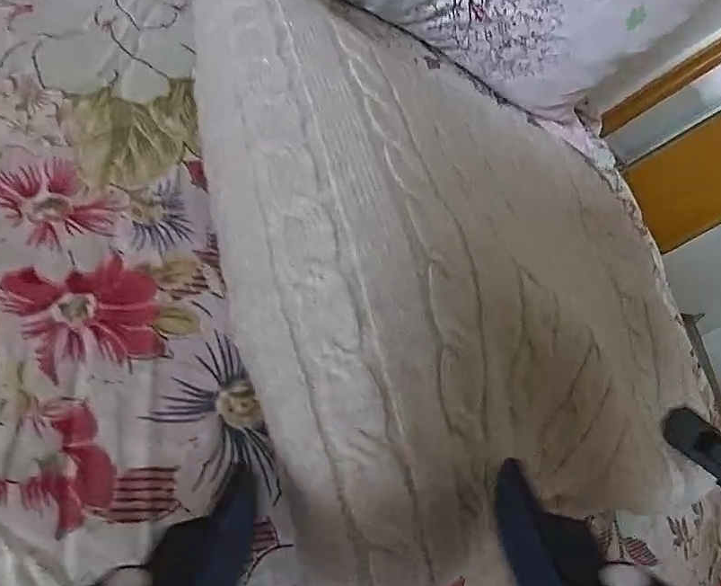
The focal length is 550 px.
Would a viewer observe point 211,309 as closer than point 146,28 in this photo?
Yes

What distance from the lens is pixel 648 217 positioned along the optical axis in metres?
1.52

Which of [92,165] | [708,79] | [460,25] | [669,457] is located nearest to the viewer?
[92,165]

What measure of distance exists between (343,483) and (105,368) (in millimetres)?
63

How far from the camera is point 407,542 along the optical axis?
115 mm

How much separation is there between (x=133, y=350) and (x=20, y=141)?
6.8cm

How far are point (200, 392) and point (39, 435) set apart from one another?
46 millimetres

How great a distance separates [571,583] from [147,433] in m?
0.10

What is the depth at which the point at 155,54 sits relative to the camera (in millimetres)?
179

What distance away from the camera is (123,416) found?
119 millimetres

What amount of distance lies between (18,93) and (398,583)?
6.56 inches

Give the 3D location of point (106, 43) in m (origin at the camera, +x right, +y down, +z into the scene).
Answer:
(-0.088, -0.088, 0.164)

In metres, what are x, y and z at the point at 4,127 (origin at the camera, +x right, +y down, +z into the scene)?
(-0.098, -0.048, 0.125)

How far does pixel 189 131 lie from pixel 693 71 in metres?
0.74

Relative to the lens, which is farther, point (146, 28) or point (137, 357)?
point (146, 28)

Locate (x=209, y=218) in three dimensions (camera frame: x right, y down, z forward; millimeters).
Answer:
(-47, -24, 166)

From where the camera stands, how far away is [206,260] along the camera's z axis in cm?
15.8

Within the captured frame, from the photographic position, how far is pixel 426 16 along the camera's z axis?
315 mm

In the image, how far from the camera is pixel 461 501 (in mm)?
128

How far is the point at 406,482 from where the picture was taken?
0.387 ft

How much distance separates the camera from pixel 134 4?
0.18 m

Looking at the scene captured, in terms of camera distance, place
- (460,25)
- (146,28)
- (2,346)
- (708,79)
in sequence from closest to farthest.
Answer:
(2,346) → (146,28) → (460,25) → (708,79)

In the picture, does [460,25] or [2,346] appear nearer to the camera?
[2,346]
